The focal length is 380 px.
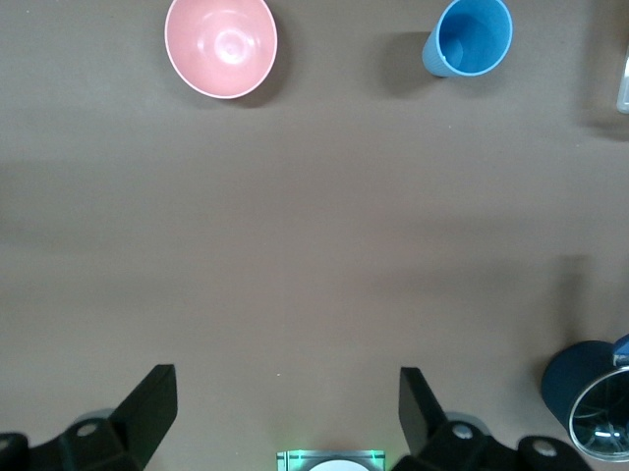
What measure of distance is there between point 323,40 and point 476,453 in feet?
1.696

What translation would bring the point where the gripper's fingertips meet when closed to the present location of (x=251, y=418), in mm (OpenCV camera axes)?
(-104, 258, 497)

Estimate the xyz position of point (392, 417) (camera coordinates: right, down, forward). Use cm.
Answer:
(13.2, 31.6, 66.2)

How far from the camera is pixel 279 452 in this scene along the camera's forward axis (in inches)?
26.81

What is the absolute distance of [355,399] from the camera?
65.2 centimetres

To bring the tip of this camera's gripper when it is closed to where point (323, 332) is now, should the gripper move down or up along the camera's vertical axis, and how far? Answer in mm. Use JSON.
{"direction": "down", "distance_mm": 94}

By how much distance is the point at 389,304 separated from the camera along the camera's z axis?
60.4 cm

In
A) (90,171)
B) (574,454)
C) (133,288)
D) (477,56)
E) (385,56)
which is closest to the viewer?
(574,454)

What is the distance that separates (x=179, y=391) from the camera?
64.4 centimetres

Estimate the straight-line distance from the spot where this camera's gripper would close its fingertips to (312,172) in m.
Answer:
0.414

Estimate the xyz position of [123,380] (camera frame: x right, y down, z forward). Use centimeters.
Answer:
(-32.8, 24.3, 63.8)

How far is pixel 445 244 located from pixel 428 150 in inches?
5.70

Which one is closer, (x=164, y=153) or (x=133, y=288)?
(x=164, y=153)

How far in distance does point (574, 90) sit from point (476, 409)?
529 millimetres

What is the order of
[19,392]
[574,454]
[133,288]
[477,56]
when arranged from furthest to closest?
[19,392], [133,288], [477,56], [574,454]

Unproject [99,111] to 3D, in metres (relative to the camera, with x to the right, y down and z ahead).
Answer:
(-0.302, -0.175, 0.524)

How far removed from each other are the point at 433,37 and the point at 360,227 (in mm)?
264

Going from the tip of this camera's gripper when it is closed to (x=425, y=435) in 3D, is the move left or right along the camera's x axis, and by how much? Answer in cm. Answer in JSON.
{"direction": "right", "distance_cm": 4.3}

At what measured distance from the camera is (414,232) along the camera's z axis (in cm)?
57.3

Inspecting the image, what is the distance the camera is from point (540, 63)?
51.2 cm

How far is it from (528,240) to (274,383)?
46.7cm

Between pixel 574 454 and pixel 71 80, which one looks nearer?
pixel 574 454

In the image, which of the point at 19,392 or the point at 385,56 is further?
the point at 19,392

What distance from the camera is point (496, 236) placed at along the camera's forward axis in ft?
1.889

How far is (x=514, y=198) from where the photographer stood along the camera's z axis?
22.08 inches

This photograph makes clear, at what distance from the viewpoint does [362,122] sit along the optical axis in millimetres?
531

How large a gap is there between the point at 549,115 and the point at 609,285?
292 mm
